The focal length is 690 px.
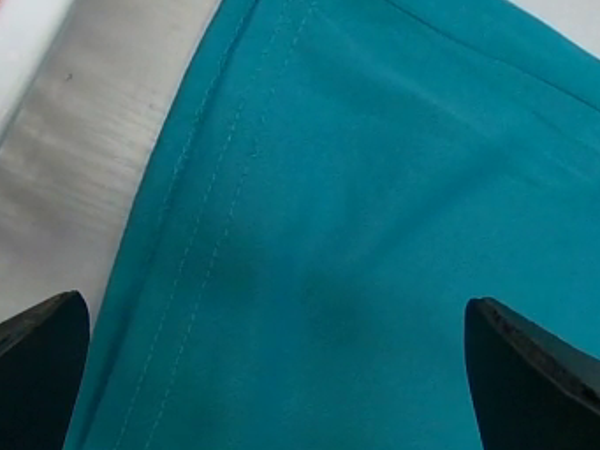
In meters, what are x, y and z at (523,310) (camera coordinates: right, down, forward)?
(0.072, 0.028, 0.224)

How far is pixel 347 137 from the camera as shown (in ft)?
0.69

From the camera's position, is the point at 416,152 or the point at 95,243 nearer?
the point at 95,243

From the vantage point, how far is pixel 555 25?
0.750ft

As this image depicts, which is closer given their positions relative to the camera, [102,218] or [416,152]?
[102,218]

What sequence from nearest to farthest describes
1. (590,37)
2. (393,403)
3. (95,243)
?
1. (95,243)
2. (393,403)
3. (590,37)

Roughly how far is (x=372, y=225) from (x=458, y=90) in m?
0.05

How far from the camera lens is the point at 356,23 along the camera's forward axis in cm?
21.1

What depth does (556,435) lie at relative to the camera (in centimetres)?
9.7

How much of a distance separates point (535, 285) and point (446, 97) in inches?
2.67

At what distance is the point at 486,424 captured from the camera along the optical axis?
13.4 centimetres

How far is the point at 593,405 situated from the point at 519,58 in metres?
0.16

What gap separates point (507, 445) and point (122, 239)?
11.8cm

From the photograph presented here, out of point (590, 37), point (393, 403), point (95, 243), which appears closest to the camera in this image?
point (95, 243)

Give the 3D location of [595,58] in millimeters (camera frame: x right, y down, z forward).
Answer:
(99, -56, 231)

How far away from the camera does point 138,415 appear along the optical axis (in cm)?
19.3

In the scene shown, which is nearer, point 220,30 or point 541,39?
point 220,30

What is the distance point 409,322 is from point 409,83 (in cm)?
7.4

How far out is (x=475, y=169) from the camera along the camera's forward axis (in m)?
0.22

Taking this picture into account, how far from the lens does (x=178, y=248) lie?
197mm

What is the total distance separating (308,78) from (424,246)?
0.06m

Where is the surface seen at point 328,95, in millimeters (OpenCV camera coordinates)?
(8, -39, 208)

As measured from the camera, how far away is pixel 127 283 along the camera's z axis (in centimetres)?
19.3
